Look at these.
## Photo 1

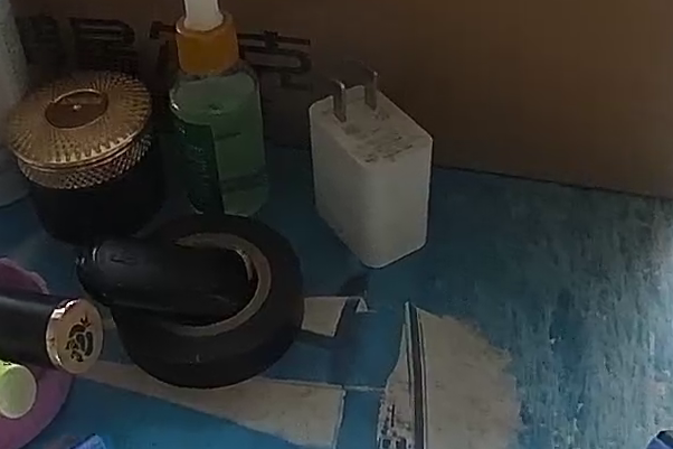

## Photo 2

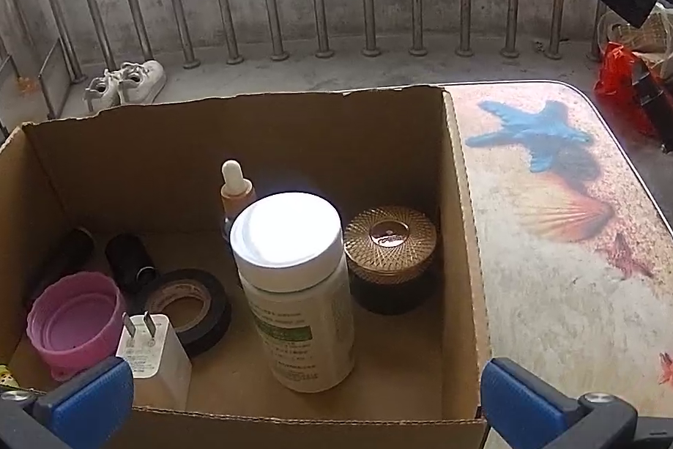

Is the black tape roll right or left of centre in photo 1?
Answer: left
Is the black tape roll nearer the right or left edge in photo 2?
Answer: left
